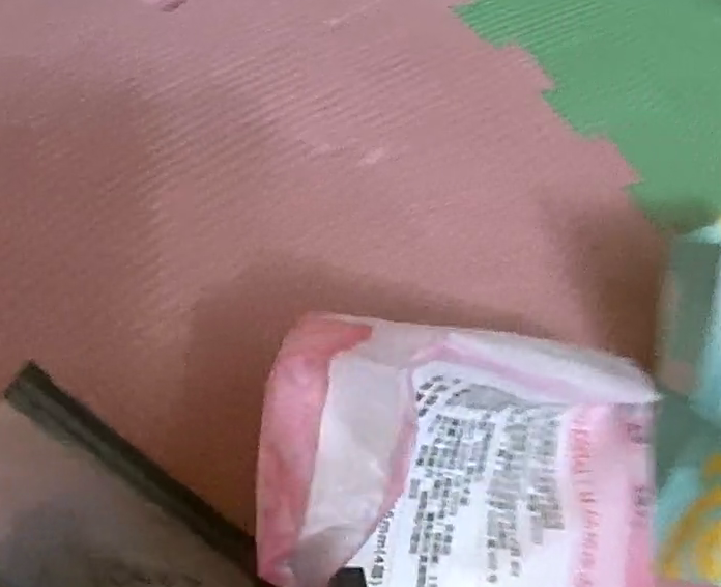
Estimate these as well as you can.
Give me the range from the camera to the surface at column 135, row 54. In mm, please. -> roughly 206 mm
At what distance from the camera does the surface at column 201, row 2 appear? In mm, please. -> roughly 228 mm
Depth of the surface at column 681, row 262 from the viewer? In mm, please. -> roughly 206 mm
